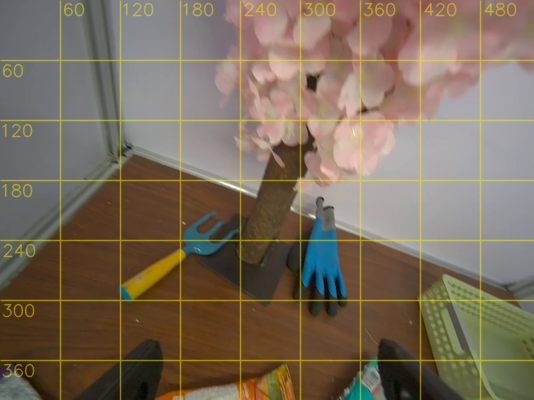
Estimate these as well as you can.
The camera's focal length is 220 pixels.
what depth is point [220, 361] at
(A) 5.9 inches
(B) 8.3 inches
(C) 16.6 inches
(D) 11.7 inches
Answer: (D)
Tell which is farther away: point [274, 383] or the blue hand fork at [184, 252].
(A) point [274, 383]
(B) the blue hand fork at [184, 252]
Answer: (B)
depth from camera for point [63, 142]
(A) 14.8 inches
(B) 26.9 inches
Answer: (A)
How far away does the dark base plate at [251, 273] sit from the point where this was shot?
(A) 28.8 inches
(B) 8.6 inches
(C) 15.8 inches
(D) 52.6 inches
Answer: (C)
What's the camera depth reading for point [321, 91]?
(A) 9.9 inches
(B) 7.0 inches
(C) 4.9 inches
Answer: (B)
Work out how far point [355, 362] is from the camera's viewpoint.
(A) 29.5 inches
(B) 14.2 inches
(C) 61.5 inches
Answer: (B)
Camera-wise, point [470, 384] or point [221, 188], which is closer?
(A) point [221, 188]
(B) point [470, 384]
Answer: (B)
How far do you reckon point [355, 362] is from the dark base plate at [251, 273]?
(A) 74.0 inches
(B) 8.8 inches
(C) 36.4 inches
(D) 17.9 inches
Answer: (B)
